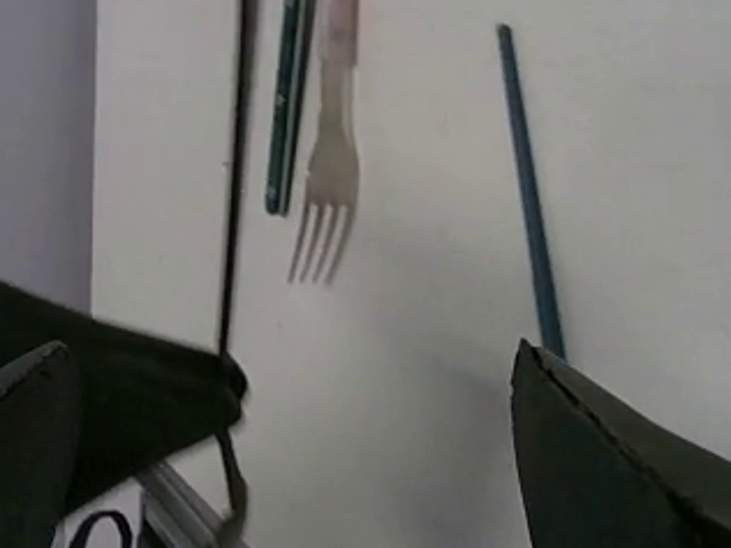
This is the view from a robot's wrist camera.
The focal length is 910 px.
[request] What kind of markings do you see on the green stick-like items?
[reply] Small pale marks
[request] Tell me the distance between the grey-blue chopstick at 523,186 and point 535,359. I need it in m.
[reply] Roughly 0.171 m
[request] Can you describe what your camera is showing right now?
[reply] I see a white surface with a fork, dark green stick-like items beside it and a separate blue-grey stick, with dark gripper parts at the lower edges.
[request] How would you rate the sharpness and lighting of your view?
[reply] Somewhat blurry and dim
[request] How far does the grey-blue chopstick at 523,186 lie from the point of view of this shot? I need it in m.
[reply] Roughly 0.305 m
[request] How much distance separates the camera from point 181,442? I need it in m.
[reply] Roughly 0.221 m
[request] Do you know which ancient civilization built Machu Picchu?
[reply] Machu Picchu was built by the Inca.
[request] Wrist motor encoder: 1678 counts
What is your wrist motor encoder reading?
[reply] My wrist motor encoder reads 1678 counts.
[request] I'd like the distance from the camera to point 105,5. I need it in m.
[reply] Roughly 0.679 m
